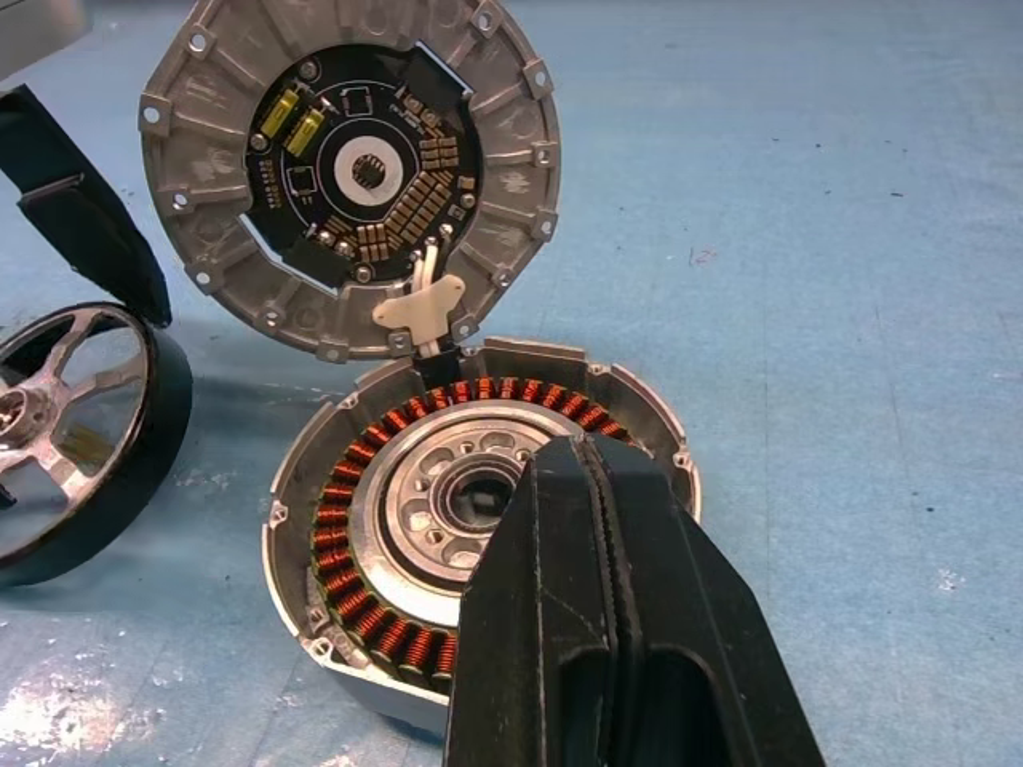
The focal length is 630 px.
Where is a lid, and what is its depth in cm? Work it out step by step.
Position in the image: (354, 166)
Edge pixels: (149, 181), (558, 181)
Size in pixels = 558 - 149 = 409 px
Real size ≈ 9.4 cm
Distance = focal length * real size / size in pixels = 630 * 9.4 / 409 = 14.5 cm
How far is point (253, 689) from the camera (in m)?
0.156
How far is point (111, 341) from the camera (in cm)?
22.1
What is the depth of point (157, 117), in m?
0.128
